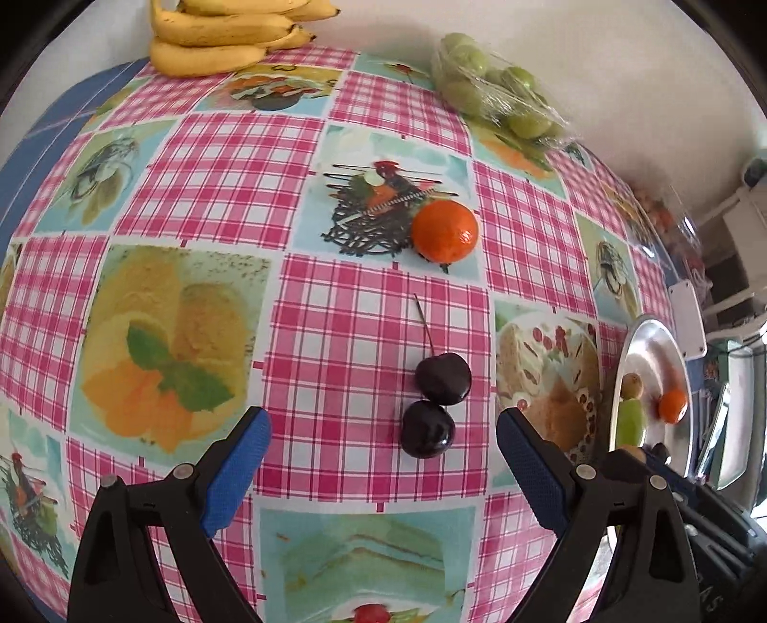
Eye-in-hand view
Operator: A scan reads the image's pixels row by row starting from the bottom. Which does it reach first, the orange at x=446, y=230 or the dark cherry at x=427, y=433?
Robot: The dark cherry.
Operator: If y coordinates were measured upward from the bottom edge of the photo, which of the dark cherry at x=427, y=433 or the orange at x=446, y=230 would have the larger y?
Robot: The orange.
